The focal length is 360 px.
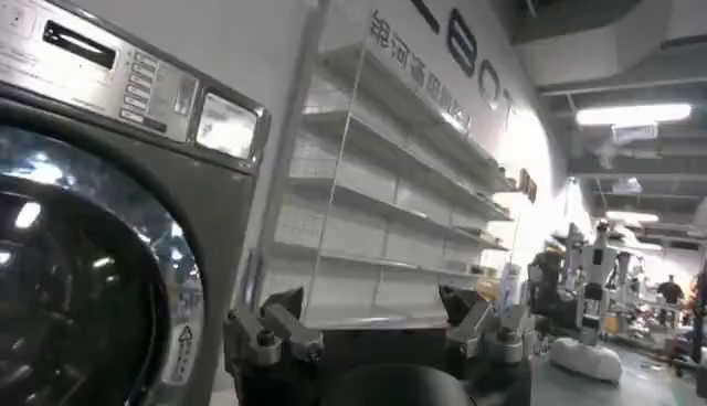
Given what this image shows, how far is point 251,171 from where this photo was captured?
0.56 m

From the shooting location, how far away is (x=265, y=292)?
52.34 inches
